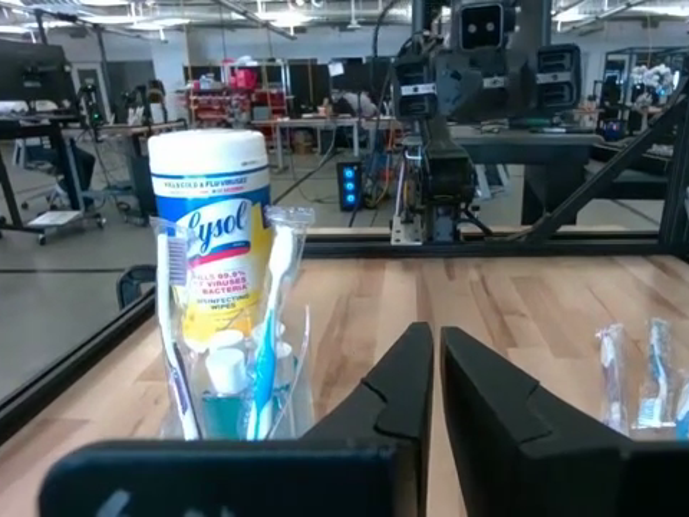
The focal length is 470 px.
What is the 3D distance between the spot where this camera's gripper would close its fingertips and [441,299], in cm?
52.8

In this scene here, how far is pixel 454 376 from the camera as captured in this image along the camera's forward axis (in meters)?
0.087

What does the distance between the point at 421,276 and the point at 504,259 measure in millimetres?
157

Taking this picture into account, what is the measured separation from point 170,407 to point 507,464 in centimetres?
43.1

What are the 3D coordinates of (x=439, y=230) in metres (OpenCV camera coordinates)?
(0.156, -0.045, 0.745)

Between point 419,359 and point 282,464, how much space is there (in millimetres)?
52

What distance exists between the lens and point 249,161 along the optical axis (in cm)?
44.7

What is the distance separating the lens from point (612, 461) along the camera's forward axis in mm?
36

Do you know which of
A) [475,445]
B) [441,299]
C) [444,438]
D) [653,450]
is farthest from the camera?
[441,299]

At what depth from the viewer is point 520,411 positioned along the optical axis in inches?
2.50

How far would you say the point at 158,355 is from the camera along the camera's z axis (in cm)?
52.7

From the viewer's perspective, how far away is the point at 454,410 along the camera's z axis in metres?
0.088

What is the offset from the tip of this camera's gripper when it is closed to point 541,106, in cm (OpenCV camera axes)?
(18.7, -18.1, 36.5)

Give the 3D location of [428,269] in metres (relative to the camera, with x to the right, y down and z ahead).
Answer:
(0.134, 0.017, 0.727)

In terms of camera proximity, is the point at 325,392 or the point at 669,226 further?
the point at 669,226

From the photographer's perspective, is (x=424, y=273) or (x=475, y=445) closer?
(x=475, y=445)

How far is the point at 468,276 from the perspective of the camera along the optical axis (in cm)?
69.3

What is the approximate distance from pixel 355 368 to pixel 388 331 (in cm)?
8.4

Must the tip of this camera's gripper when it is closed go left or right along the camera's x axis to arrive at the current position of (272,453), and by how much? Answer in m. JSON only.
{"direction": "left", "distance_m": 0.027}

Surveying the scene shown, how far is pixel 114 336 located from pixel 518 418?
57.2cm

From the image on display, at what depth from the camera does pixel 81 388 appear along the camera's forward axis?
482mm

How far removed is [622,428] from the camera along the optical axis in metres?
0.359

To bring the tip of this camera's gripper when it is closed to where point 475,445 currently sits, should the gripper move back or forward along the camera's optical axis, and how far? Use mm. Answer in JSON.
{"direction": "back", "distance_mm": 33}

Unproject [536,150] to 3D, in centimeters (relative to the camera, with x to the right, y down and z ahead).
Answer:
(48.9, -27.6, 114.0)

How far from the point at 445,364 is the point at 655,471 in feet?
0.202

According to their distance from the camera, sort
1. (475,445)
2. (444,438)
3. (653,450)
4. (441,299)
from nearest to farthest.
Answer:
(653,450), (475,445), (444,438), (441,299)

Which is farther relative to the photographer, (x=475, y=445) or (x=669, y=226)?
(x=669, y=226)
